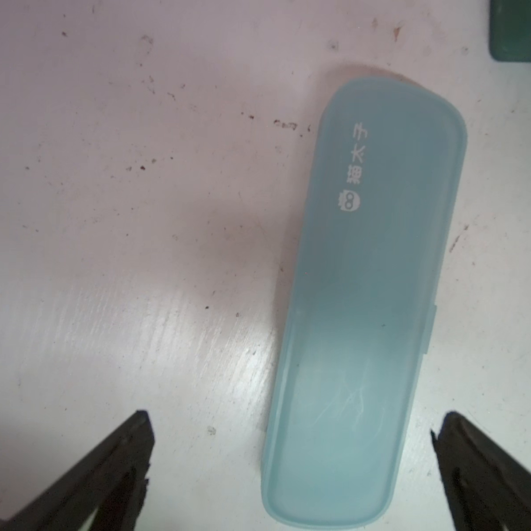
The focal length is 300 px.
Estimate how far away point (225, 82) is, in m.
0.145
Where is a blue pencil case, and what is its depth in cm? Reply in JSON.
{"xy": [391, 144], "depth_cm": 14.1}
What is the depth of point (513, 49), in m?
0.153
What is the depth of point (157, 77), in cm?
14.1
